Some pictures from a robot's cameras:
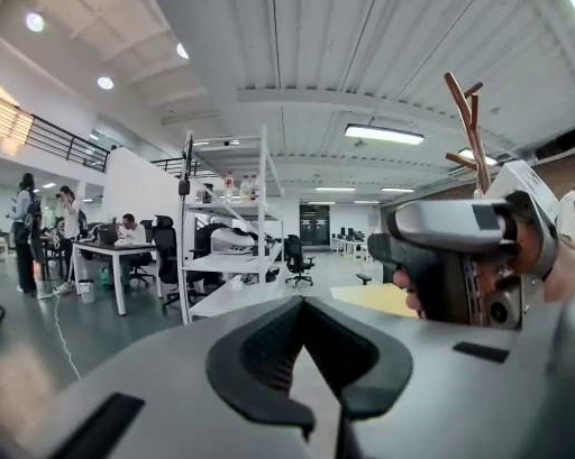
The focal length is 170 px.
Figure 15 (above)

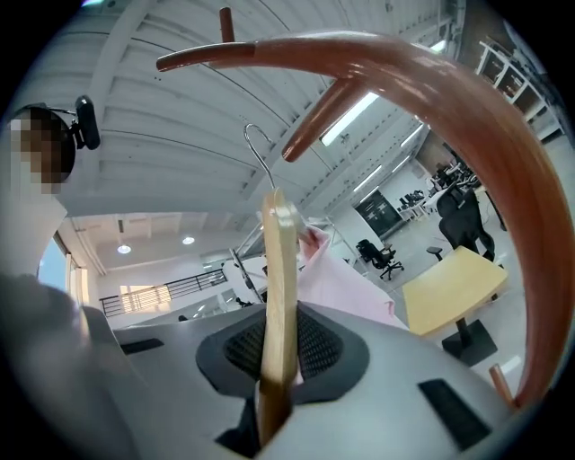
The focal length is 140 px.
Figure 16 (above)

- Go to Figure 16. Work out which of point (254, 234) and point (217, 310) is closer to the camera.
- The closer one is point (254, 234).
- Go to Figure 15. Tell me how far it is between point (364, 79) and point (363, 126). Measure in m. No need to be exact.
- It's about 0.6 m.
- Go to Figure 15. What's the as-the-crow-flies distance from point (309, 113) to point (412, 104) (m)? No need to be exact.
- It's about 1.5 m.
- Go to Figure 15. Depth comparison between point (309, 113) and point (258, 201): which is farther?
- I'd go with point (309, 113).
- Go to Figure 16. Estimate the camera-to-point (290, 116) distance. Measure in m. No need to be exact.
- Maybe 1.4 m.
